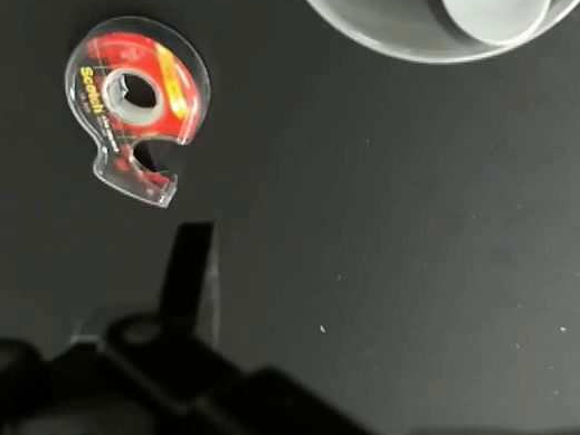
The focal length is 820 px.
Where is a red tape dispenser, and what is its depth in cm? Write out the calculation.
Position in the image: (138, 81)
Opposite edges: (66, 79), (197, 129)
Apparent size = sqrt((197 - 66)**2 + (129 - 79)**2) = 140 px
Physical size ~ 6.4 cm
Distance = focal length * physical size / apparent size = 820 * 6.4 / 140 = 37.5 cm
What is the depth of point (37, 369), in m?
0.107
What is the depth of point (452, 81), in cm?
35.8
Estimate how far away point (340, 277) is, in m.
0.429
